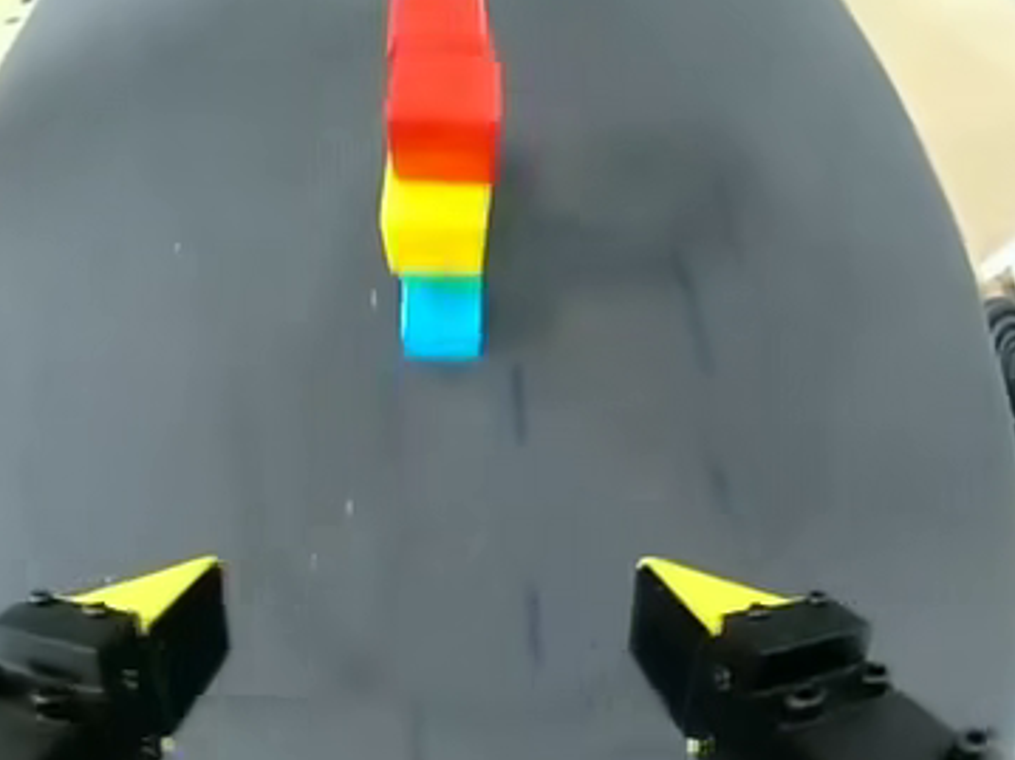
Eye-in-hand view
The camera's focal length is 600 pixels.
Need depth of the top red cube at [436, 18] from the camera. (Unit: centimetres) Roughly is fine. 16 cm
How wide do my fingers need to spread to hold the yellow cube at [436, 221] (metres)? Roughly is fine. 0.03 m
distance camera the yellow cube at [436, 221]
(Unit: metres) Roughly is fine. 0.17 m
